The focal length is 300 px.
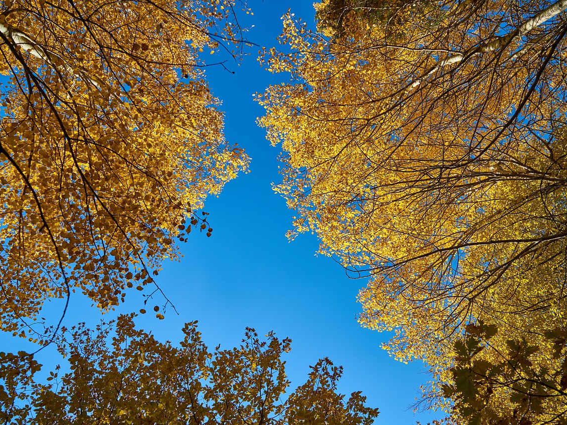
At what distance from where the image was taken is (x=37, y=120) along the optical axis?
10.9 feet

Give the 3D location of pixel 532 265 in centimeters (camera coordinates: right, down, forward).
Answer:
(470, 100, 563)

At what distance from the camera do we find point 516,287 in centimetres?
640

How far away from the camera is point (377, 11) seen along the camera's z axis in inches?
236

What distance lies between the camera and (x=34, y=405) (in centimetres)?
417

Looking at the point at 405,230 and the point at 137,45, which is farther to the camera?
the point at 405,230

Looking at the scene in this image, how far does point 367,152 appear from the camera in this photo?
22.3 ft

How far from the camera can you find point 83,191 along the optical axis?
378cm

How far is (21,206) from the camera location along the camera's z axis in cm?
313

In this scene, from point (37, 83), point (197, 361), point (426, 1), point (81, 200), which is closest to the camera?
point (37, 83)

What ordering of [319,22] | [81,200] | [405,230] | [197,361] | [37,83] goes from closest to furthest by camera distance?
[37,83]
[81,200]
[197,361]
[405,230]
[319,22]

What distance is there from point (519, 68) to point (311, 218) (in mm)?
5529

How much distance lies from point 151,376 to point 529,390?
5.40 metres

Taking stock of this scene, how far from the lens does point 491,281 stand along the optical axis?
673cm

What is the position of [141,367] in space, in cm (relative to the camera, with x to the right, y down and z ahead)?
(-257, 280, 544)

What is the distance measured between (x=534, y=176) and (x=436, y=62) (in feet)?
9.48

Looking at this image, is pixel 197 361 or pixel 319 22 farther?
pixel 319 22

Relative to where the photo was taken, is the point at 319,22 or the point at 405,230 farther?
the point at 319,22

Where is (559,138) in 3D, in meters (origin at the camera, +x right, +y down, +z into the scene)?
(4.71, -1.27, 5.09)

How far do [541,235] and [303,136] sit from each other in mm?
5911

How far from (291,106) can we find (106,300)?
6.22 metres

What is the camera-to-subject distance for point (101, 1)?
501cm

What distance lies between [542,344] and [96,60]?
9.41 meters
